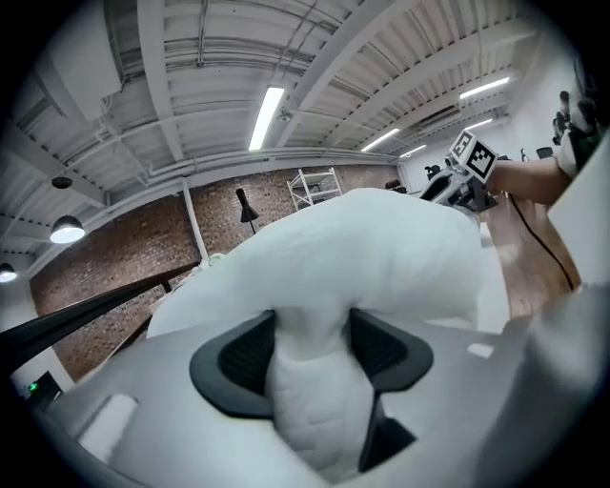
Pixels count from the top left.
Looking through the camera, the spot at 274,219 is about 3.03 m away.
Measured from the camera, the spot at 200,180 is 2.29 m away.
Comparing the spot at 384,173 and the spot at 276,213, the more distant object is the spot at 384,173.
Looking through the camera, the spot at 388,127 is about 3.19 m away.
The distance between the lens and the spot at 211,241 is 2.38 m.
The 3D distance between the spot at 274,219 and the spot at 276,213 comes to 0.16 m.
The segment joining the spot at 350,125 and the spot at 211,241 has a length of 3.82 m.
